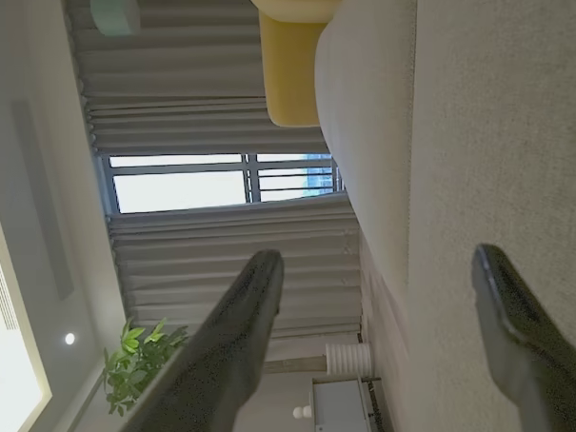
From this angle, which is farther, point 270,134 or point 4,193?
point 270,134

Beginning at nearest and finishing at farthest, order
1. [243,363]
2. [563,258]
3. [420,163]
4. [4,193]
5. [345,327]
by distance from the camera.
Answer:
[243,363], [563,258], [420,163], [4,193], [345,327]

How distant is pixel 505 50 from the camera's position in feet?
0.629

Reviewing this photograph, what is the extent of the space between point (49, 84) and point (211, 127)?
3.721 feet

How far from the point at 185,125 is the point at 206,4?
2.905 ft

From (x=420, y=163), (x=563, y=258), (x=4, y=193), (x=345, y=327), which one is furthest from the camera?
(x=345, y=327)

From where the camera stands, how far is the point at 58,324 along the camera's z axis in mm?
3833

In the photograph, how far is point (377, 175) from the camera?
68.1 cm

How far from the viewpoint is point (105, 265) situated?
4.110 m

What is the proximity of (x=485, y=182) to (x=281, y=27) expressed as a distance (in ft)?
8.647

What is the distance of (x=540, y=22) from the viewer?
0.162 m

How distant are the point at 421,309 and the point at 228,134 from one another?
11.641ft

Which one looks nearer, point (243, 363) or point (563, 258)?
point (243, 363)

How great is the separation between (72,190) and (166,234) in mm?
749

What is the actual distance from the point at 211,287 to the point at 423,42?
13.251 feet

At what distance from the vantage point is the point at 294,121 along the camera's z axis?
291.2 centimetres

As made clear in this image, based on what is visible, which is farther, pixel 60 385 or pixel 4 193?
pixel 60 385

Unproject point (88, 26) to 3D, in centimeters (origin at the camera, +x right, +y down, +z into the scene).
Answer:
(-139.4, -134.6, 361.3)

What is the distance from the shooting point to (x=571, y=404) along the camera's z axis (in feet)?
0.200

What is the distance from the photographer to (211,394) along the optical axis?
0.074 metres

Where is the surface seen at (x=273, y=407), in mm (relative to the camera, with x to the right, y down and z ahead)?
(-101, 1445, 3568)

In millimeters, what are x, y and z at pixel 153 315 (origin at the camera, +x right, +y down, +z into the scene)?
(-1158, 881, 4381)

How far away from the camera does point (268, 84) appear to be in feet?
9.304
